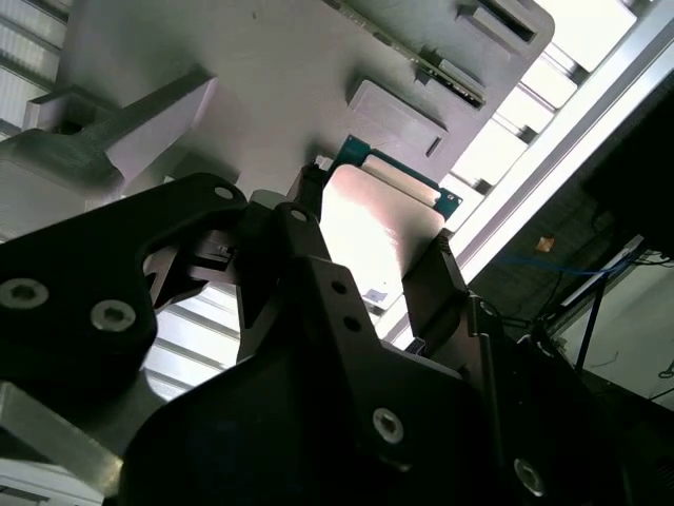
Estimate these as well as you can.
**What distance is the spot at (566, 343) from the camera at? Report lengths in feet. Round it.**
4 feet

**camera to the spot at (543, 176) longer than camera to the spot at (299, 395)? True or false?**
true

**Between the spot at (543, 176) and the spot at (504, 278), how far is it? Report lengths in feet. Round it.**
3 feet

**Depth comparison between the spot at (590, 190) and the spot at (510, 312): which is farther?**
the spot at (510, 312)

